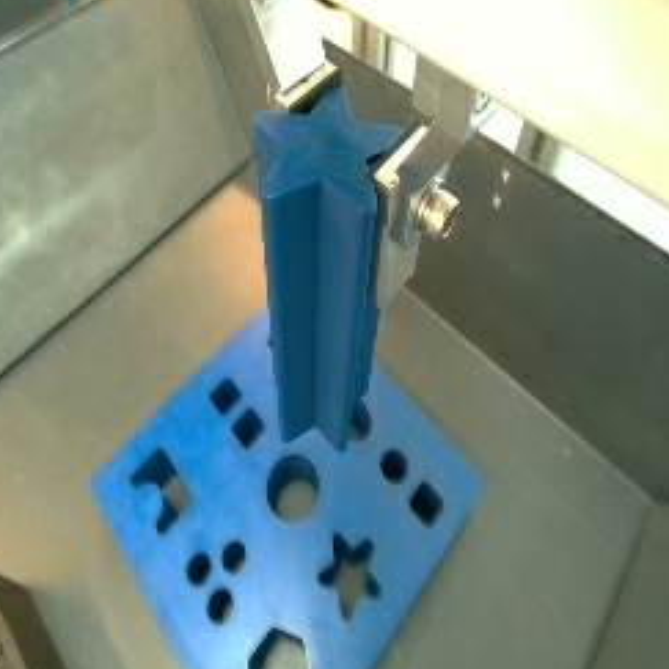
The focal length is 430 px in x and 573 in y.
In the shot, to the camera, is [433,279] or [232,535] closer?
[232,535]

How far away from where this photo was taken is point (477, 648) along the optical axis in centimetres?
33.7

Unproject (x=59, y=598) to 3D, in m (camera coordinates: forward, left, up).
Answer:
(0.349, 0.228, -0.165)

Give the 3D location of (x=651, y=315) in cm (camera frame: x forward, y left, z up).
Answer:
(31.0, -22.7, 1.0)

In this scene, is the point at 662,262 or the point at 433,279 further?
the point at 433,279

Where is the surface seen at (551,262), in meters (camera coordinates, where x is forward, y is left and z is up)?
(0.343, -0.173, 0.043)

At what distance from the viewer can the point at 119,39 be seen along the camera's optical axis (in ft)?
1.54

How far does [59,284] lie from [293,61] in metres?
0.45

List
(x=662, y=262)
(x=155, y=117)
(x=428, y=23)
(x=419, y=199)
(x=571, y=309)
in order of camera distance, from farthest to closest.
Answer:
1. (x=155, y=117)
2. (x=571, y=309)
3. (x=662, y=262)
4. (x=419, y=199)
5. (x=428, y=23)

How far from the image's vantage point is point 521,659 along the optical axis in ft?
1.09

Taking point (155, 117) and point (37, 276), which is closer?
point (37, 276)

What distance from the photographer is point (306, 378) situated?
5.78 inches

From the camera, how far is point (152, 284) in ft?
1.61

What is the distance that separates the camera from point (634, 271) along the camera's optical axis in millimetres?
302

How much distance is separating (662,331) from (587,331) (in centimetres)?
5.0

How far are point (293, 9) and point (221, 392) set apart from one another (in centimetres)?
30.3

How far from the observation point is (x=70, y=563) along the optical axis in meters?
0.36

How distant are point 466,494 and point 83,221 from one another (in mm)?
446

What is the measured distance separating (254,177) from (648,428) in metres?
0.47

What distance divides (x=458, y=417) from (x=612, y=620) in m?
0.17

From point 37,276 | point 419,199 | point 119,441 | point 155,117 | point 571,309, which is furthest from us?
point 155,117

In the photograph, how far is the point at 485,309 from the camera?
0.42m

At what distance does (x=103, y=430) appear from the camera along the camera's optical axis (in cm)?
41.3
